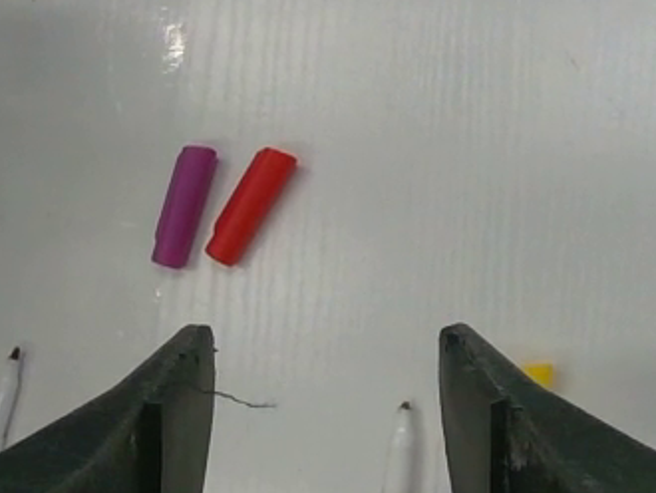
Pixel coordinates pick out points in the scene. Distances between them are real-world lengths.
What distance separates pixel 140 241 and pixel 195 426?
0.505 ft

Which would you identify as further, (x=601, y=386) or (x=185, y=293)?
(x=185, y=293)

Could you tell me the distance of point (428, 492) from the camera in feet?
0.763

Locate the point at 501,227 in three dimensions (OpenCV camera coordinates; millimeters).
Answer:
(52, -6, 235)

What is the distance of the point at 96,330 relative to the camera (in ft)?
0.896

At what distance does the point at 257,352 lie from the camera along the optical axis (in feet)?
0.834

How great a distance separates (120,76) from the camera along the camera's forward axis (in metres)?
0.280

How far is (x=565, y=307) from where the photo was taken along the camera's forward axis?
0.227 metres

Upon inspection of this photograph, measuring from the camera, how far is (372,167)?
249mm

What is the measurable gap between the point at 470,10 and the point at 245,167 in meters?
0.088

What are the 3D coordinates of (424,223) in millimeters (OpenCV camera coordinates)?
(30, -7, 242)

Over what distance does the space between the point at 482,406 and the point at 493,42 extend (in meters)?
0.163

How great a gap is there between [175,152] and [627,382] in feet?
0.534

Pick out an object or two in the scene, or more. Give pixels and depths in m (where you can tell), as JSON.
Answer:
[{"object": "loose magenta cap", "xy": [183, 205], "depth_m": 0.260}, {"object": "red cap", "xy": [251, 203], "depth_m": 0.252}, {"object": "yellow cap", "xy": [537, 374]}]

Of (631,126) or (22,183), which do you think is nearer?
(631,126)

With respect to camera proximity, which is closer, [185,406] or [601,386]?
[185,406]

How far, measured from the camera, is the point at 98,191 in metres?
0.278

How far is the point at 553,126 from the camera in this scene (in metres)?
0.233
